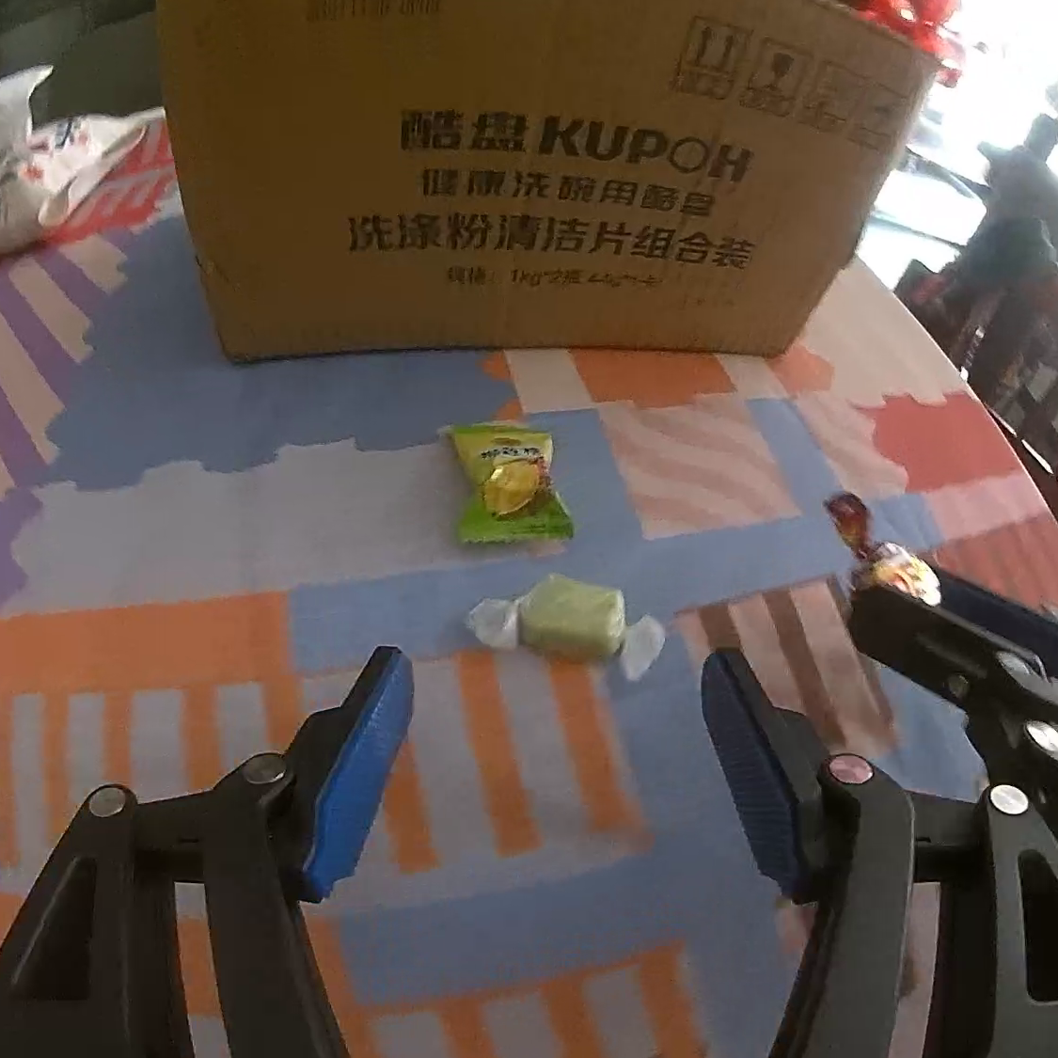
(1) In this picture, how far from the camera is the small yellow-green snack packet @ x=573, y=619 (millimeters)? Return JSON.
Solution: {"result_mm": 145}
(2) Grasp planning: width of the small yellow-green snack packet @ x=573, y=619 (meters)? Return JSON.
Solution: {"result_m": 0.020}
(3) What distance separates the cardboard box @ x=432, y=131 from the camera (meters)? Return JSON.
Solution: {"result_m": 0.128}
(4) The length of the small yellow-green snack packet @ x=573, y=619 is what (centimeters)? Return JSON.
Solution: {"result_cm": 2.8}
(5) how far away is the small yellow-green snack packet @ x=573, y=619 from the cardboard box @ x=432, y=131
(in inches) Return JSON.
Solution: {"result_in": 5.3}
